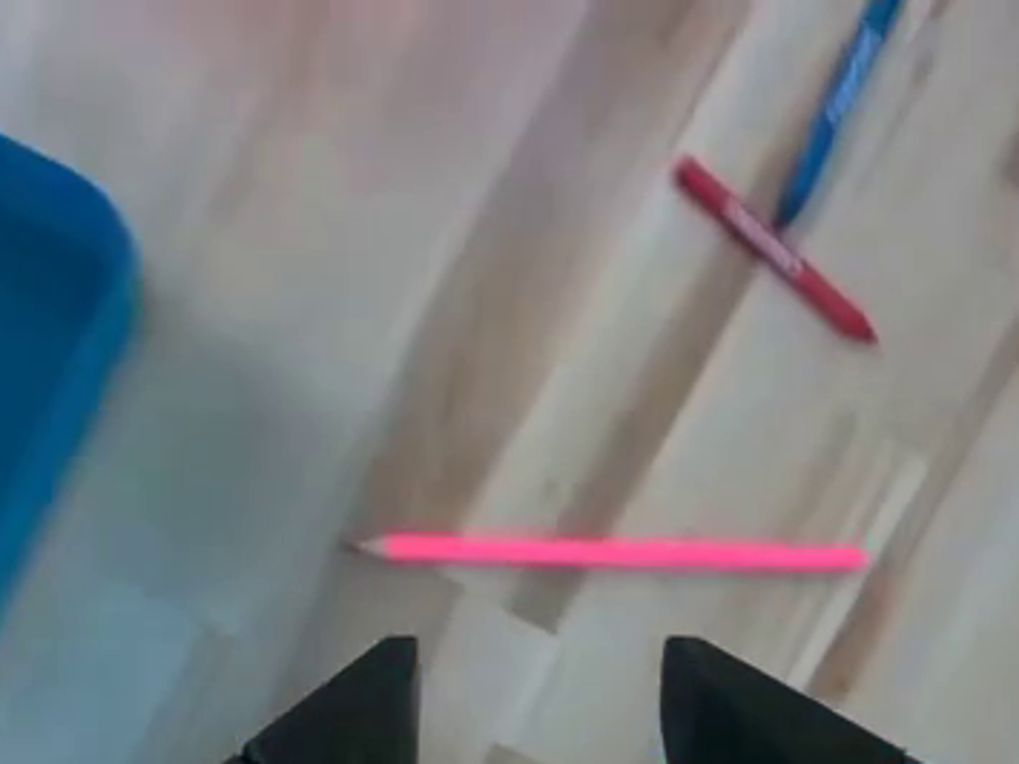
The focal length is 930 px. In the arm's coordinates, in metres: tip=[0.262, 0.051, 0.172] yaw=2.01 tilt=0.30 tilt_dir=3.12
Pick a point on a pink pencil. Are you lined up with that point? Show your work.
Pink pencil: pixel (411, 547)
Going straight down, the gripper lands at: (424, 537)
Error right in the picture: about -0.004 m
Error up in the picture: about -0.002 m
Picture right, in the arm's axes = (cos(yaw), sin(yaw)) = (cos(2.01), sin(2.01)) = (-0.425, 0.905)
Picture up, in the arm's axes = (-sin(yaw), cos(yaw)) = (-0.905, -0.425)
Move = error right * picture right + error up * picture up = -0.004 * (-0.425, 0.905) + (-0.002) * (-0.905, -0.425) = (0.004, -0.003) m
Goal = tip + move = (0.262, 0.051) + (0.004, -0.003) = (0.266, 0.048) m
Length of the move = sqrt(0.004^2 + (-0.003)^2) = 0.005 m
Lined up (within 0.02 m)? 0.005 < 0.02, so yes
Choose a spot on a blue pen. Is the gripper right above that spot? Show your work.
Blue pen: pixel (851, 73)
Going straight down, the gripper lands at: (424, 537)
Error right in the picture: about 0.138 m
Error up in the picture: about 0.147 m
Picture right, in the arm's axes = (cos(yaw), sin(yaw)) = (cos(2.01), sin(2.01)) = (-0.425, 0.905)
Picture up, in the arm's axes = (-sin(yaw), cos(yaw)) = (-0.905, -0.425)
Move = error right * picture right + error up * picture up = 0.138 * (-0.425, 0.905) + 0.147 * (-0.905, -0.425) = (-0.192, 0.062) m
Goal = tip + move = (0.262, 0.051) + (-0.192, 0.062) = (0.070, 0.113) m
Length of the move = sqrt((-0.192)^2 + 0.062^2) = 0.202 m
Lined up (within 0.02 m)? 0.202 >= 0.02, so no
